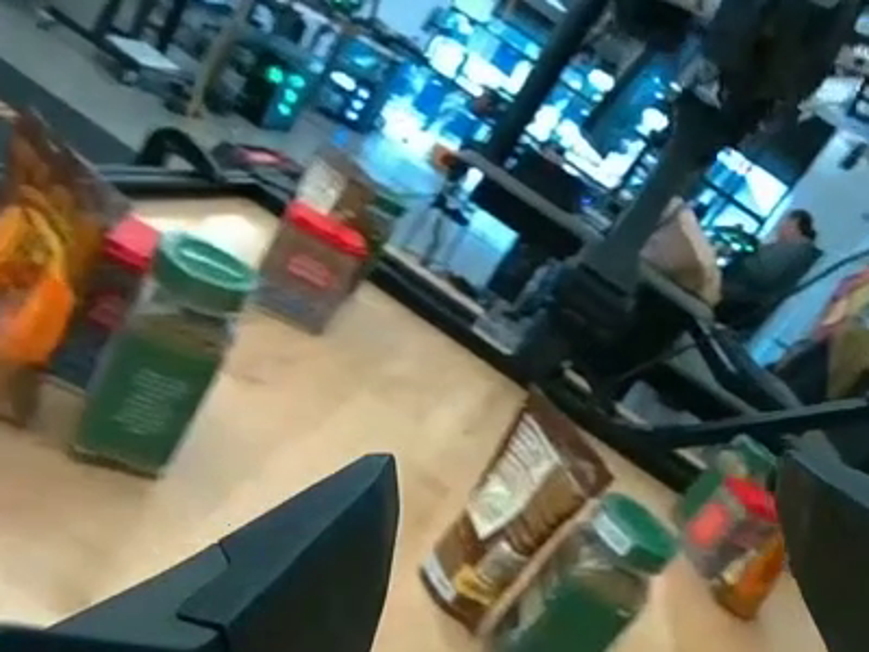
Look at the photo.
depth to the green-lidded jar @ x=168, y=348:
29.5 cm
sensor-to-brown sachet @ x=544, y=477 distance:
35.3 cm
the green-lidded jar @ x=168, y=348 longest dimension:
10.8 cm
